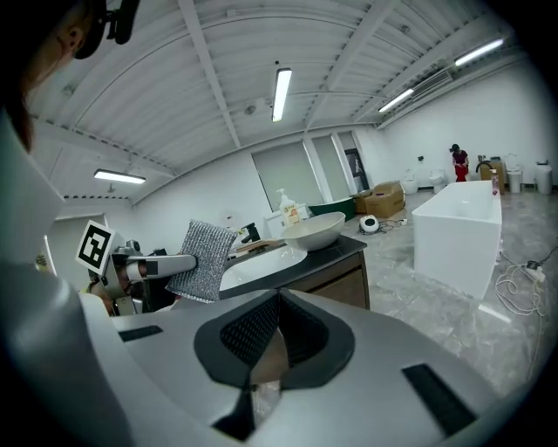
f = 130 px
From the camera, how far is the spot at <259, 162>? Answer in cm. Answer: 334.8 cm
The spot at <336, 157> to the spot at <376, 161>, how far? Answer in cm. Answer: 149.9 cm
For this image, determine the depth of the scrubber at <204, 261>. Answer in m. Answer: 0.196 m
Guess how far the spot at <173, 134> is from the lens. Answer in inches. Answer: 66.1 in
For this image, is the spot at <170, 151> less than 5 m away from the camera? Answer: yes
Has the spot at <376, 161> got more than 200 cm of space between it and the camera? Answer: yes
